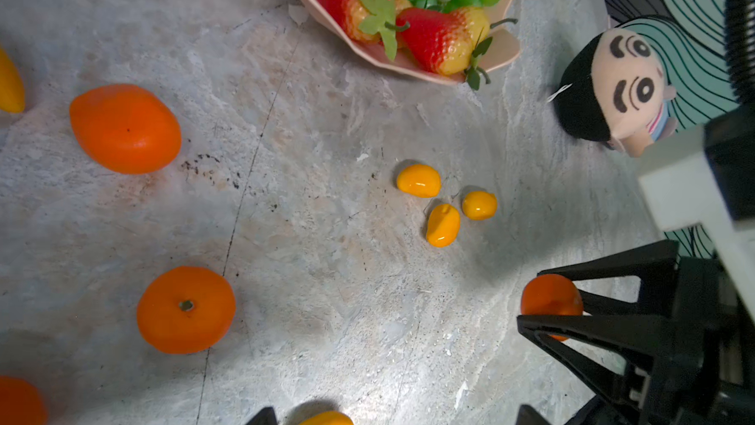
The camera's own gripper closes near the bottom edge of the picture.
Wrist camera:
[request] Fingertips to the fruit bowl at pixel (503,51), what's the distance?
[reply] About 0.266 m
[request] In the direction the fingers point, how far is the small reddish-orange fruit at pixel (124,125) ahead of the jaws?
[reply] About 0.087 m
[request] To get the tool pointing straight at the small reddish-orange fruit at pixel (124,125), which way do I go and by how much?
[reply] Left by 0.132 m, up by 0.078 m
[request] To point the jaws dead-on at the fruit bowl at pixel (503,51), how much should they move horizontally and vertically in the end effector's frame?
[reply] Right by 0.088 m, up by 0.122 m
